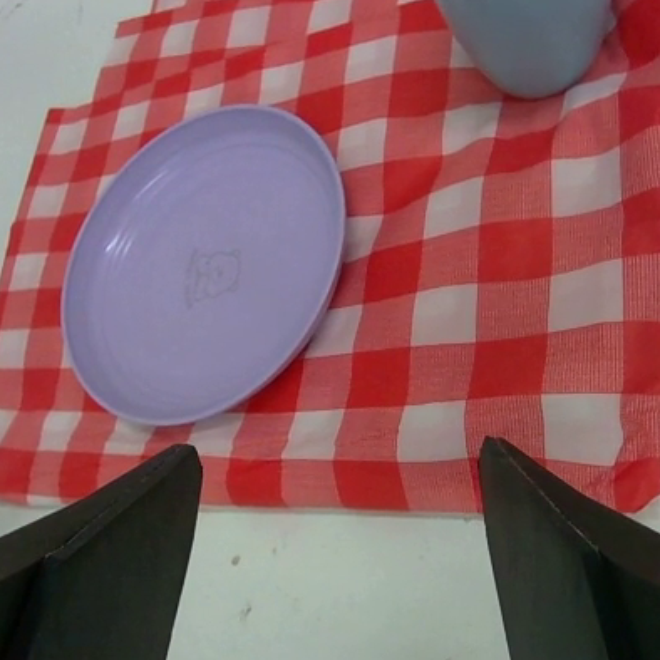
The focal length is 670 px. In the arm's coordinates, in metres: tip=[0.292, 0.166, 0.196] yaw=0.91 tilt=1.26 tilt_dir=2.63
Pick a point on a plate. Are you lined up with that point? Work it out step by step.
Plate: pixel (200, 280)
Spot straight below the gripper: (520, 532)
Offset right in the picture ≈ -0.174 m
Offset up in the picture ≈ 0.157 m
Picture right, in the arm's axes = (cos(yaw), sin(yaw)) = (cos(0.91), sin(0.91)) = (0.614, 0.790)
Picture up, in the arm's axes = (-sin(yaw), cos(yaw)) = (-0.790, 0.614)
Move = offset right * picture right + offset up * picture up = -0.174 * (0.614, 0.790) + 0.157 * (-0.790, 0.614) = (-0.231, -0.041) m
New position = tip + move = (0.292, 0.166) + (-0.231, -0.041) = (0.061, 0.125) m
Distance to move = sqrt((-0.231)^2 + (-0.041)^2) = 0.235 m
Lined up (within 0.02 m)? 0.235 >= 0.02, so no
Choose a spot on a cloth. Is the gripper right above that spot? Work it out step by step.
Cloth: pixel (516, 299)
Spot straight below the gripper: (520, 532)
Offset right in the picture ≈ 0.015 m
Offset up in the picture ≈ 0.098 m
Picture right, in the arm's axes = (cos(yaw), sin(yaw)) = (cos(0.91), sin(0.91)) = (0.614, 0.790)
Picture up, in the arm's axes = (-sin(yaw), cos(yaw)) = (-0.790, 0.614)
Move = offset right * picture right + offset up * picture up = 0.015 * (0.614, 0.790) + 0.098 * (-0.790, 0.614) = (-0.068, 0.072) m
New position = tip + move = (0.292, 0.166) + (-0.068, 0.072) = (0.224, 0.238) m
Distance to move = sqrt((-0.068)^2 + 0.072^2) = 0.099 m
Lined up (within 0.02 m)? 0.099 >= 0.02, so no
